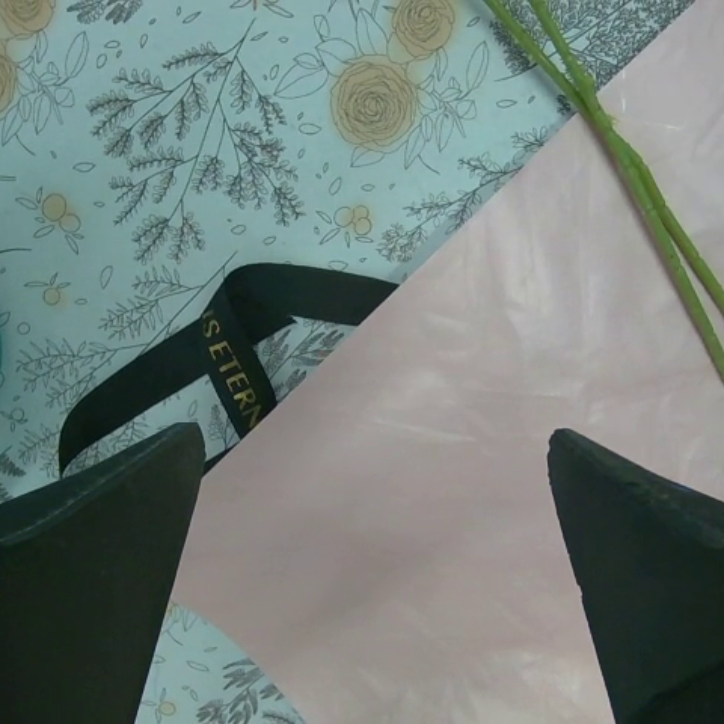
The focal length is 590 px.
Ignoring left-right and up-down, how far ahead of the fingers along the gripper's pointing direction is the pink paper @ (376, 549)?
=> approximately 4 centimetres
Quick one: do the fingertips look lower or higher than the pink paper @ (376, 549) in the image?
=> higher
